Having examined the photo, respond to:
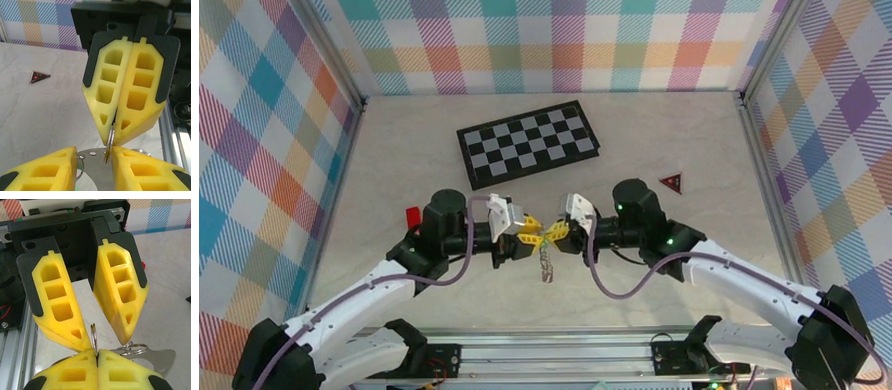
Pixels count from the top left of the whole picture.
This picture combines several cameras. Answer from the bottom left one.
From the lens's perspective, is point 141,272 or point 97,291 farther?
point 97,291

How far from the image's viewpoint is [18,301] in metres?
0.403

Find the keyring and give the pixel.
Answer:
(94, 337)

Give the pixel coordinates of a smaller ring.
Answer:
(133, 348)

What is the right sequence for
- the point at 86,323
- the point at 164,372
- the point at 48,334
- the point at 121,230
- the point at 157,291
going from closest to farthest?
the point at 48,334
the point at 121,230
the point at 164,372
the point at 86,323
the point at 157,291

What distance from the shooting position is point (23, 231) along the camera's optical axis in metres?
0.104

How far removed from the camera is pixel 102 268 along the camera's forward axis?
0.355ft

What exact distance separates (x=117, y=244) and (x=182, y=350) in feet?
0.939

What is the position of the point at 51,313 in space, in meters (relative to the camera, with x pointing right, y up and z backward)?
(-0.024, -0.010, -0.091)

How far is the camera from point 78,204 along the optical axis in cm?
12.9

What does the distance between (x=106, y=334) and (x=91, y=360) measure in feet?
0.896

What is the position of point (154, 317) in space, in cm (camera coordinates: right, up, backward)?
(13.1, -5.1, -36.7)

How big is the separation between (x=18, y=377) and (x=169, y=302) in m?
0.356

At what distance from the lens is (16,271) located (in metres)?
0.125

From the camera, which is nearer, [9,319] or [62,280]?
[62,280]

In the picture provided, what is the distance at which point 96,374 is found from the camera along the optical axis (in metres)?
0.065

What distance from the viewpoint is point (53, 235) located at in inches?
4.43

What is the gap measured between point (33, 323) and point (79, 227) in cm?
31.1

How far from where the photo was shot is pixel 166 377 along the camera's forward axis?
0.914 ft
